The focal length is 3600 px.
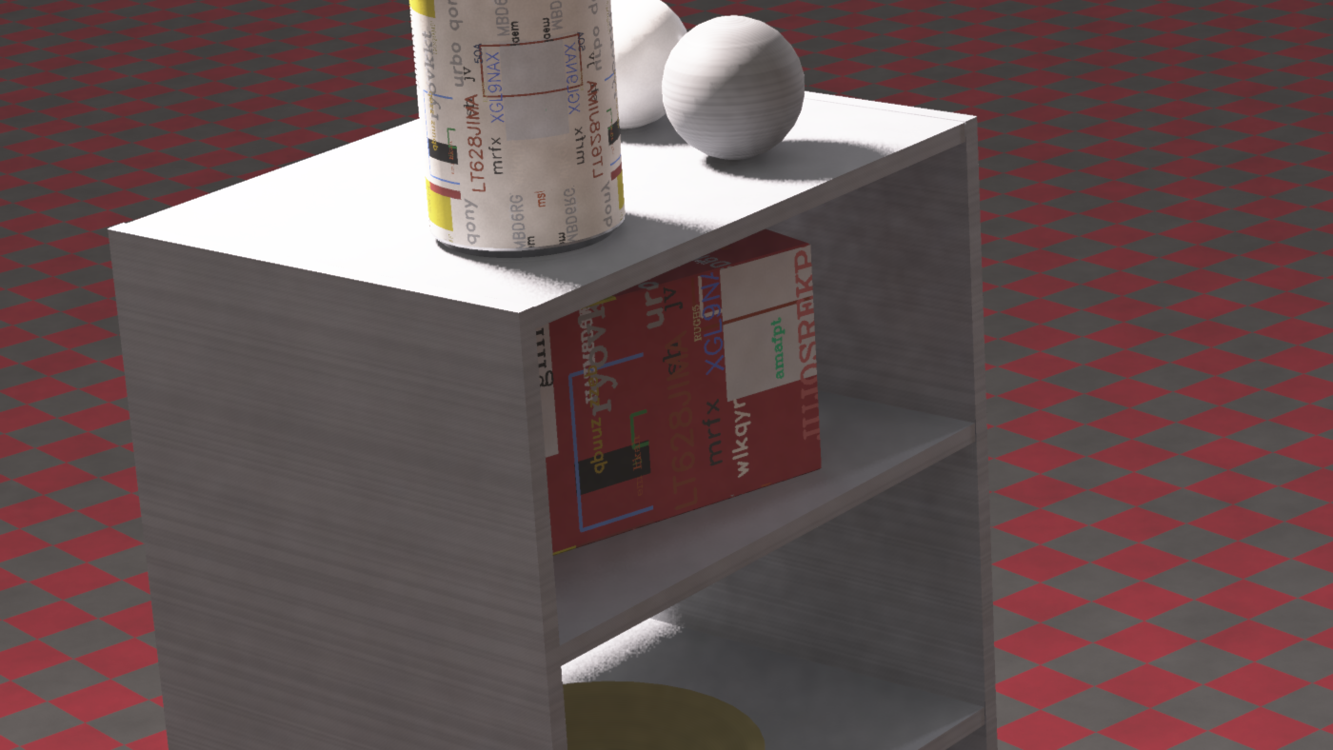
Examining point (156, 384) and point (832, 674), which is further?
point (832, 674)

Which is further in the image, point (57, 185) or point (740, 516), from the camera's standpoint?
point (57, 185)

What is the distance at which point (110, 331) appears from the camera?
298.4 centimetres

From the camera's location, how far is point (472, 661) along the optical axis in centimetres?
133.4

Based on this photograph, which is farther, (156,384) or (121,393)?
(121,393)

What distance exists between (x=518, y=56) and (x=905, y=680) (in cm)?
40.5

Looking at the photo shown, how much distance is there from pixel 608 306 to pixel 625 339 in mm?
16

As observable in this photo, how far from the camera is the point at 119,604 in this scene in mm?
2424

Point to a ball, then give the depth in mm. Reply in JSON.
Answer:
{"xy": [733, 88], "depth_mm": 1399}

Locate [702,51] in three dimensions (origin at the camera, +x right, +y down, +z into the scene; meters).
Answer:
(0.014, -0.126, 1.405)

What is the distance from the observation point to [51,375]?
2.886 metres

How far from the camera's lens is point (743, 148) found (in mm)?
1415

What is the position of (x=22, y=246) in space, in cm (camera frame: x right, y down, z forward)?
(-57.8, -11.6, 323.3)

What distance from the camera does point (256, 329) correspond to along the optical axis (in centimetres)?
135.6

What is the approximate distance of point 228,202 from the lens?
1.420 metres

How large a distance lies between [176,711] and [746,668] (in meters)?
0.277

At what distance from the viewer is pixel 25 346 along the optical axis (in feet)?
9.709

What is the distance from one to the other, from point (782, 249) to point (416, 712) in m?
0.236
